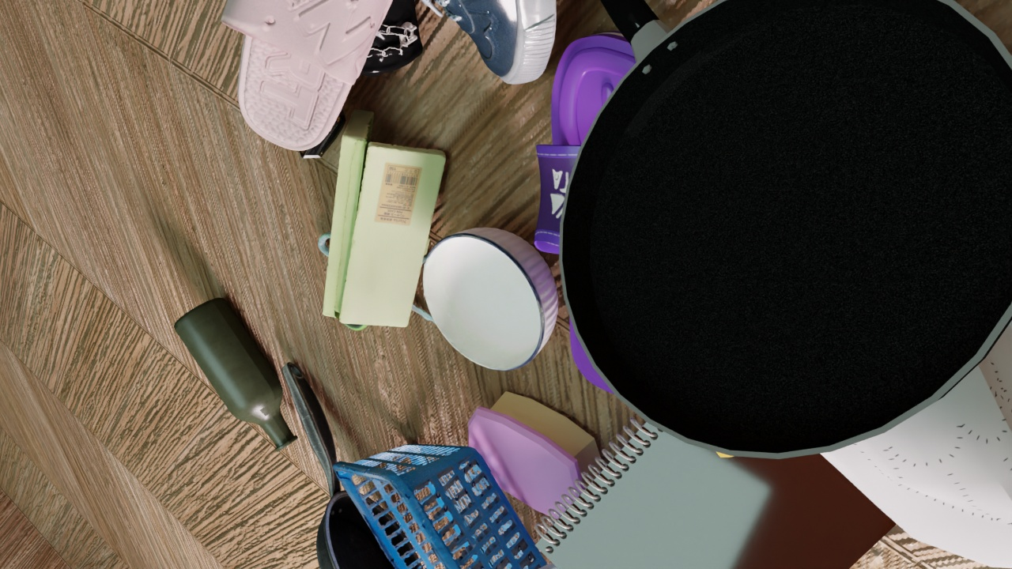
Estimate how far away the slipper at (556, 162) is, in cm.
49.5
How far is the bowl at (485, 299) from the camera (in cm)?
58.7
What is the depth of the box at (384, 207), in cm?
66.1
